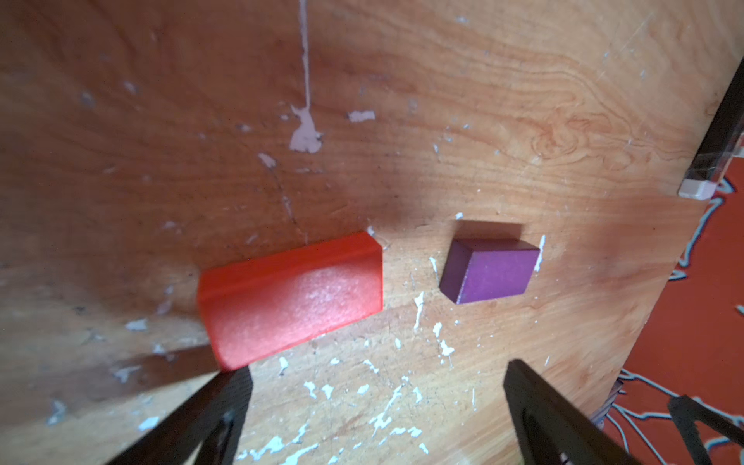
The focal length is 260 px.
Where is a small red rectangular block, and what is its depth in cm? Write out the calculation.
Position in the image: (272, 301)
Edges: (283, 252), (306, 341)
Size in pixels = √((306 − 283)² + (341 − 252)²) = 92 px
Actual size ≈ 3.1 cm
Distance from the camera = focal length × actual size ÷ size in pixels = 260 × 3.1 ÷ 92 = 8.8 cm
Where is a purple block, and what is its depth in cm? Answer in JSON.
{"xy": [489, 268], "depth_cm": 13.3}
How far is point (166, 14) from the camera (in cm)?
6.1
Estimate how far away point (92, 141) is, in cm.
6.2
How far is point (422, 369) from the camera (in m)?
0.160
